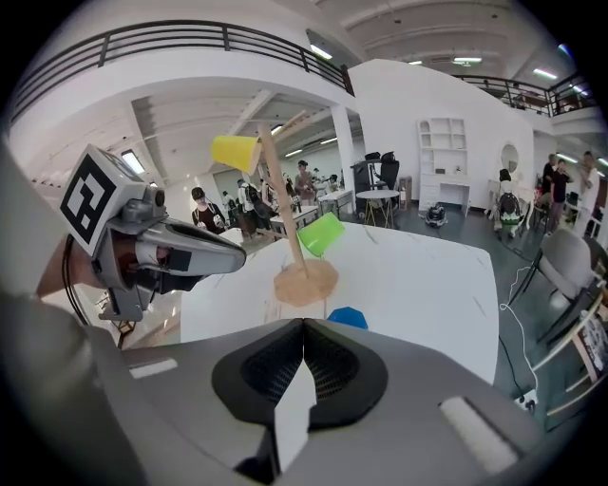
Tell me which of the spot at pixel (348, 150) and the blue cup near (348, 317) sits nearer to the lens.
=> blue cup near (348, 317)
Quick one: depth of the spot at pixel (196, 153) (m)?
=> 3.017
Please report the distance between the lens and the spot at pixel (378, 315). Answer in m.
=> 0.225
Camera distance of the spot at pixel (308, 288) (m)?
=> 0.313
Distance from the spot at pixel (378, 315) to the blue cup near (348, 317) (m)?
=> 0.110
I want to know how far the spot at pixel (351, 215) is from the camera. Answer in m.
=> 3.002
